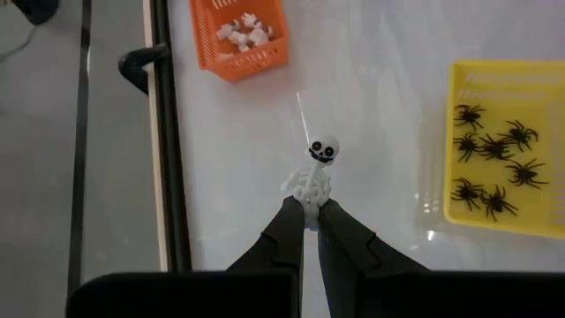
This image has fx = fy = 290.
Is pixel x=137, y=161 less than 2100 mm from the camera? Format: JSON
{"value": true}
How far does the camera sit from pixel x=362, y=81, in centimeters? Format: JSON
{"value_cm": 34.5}
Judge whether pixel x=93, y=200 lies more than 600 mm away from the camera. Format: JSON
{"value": true}
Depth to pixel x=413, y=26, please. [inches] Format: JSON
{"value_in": 13.7}
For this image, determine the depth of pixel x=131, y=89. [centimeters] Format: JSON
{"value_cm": 163.2}
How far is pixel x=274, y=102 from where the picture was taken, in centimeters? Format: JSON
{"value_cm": 36.6}
